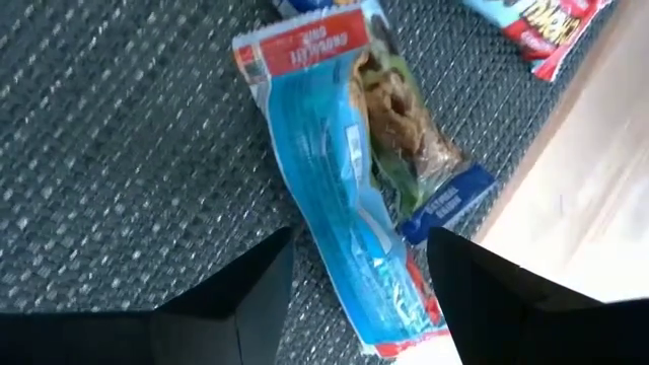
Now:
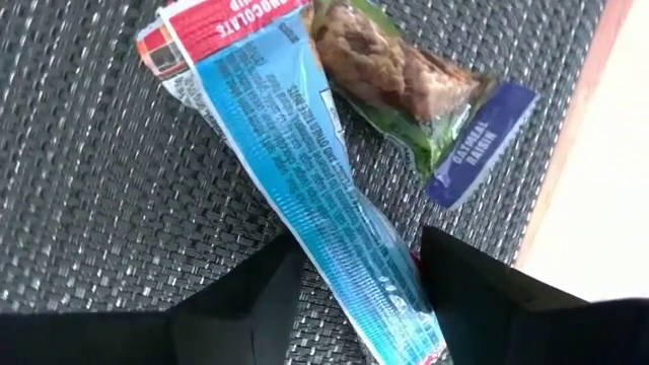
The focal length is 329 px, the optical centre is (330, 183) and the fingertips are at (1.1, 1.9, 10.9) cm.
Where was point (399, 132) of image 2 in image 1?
[398, 178]
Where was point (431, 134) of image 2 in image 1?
[420, 187]
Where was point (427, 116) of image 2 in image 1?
[424, 174]
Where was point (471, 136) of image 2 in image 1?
[443, 195]
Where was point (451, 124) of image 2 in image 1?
[436, 184]
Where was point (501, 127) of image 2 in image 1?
[466, 195]
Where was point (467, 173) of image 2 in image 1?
[434, 223]
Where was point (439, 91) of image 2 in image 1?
[438, 159]
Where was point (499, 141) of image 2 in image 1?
[462, 206]
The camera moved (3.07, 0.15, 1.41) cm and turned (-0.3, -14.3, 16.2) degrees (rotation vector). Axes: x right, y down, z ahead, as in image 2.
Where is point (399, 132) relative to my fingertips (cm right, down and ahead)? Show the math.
In image 1: (398, 178)
Lens distortion: small
With the camera's turn undone = (398, 178) rotated by (0.3, 14.3, -16.2) degrees = (484, 143)
Shift in x = 484 - 399 = 85 px
Pixels from centre = 484 - 330 = 154 px
Depth = (focal length * move right - pixels from centre * move ahead) / shift = (329 * 3.07 - 154 * 1.41) / 85 = (1010.03 - 217.14) / 85 = 792.89 / 85 = 9.3 cm
Right of the camera = (x - centre x) * depth / focal length = (399 - 330) * 9.3 / 329 = 2.0 cm
Down from the camera = (y - centre y) * depth / focal length = (132 - 183) * 9.3 / 329 = -1.4 cm
From the fingertips = (right, down, depth) - fingertips = (2.0, -1.4, 9.3) - (1.1, 1.9, 10.9) = (0.9, -3.3, -1.6) cm
Would closing now pinch that exact spot? no
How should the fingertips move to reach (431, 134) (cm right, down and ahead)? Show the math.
In image 1: (420, 187)
Lens distortion: small
With the camera's turn undone = (420, 187) rotated by (0.3, 14.3, -16.2) degrees = (513, 145)
Shift in x = 513 - 431 = 82 px
Pixels from centre = 513 - 330 = 183 px
Depth = (focal length * move right - pixels from centre * move ahead) / shift = (329 * 3.07 - 183 * 1.41) / 82 = (1010.03 - 258.03) / 82 = 752 / 82 = 9.2 cm
Right of the camera = (x - centre x) * depth / focal length = (431 - 330) * 9.2 / 329 = 2.8 cm
Down from the camera = (y - centre y) * depth / focal length = (134 - 183) * 9.2 / 329 = -1.4 cm
From the fingertips = (right, down, depth) - fingertips = (2.8, -1.4, 9.2) - (1.1, 1.9, 10.9) = (1.7, -3.3, -1.7) cm
Would closing now pinch that exact spot? no
